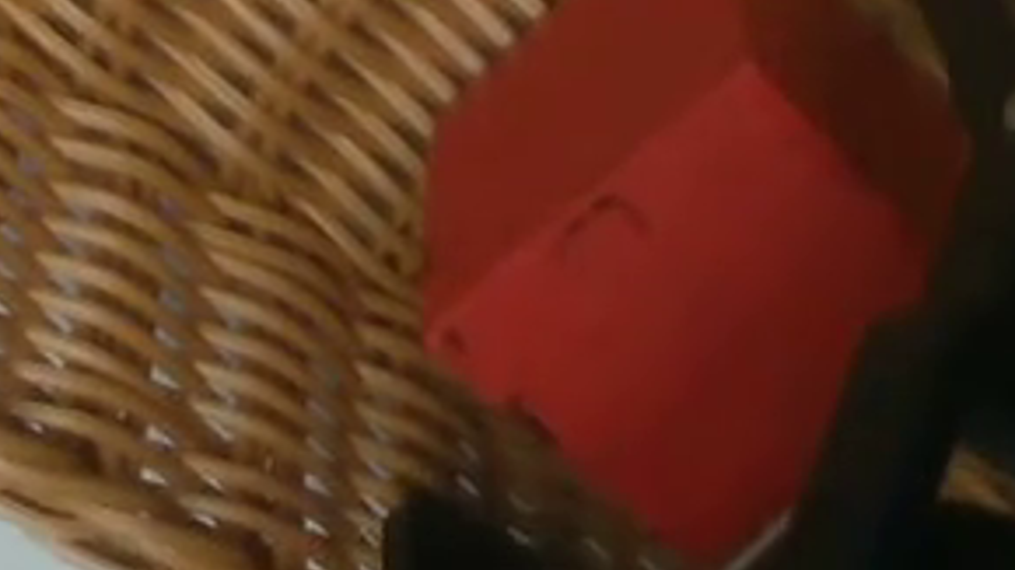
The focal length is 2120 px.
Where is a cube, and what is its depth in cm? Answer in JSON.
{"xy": [691, 267], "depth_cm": 23.0}
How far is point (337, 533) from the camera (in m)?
0.28
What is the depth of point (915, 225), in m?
0.23
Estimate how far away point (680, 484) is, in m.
0.25
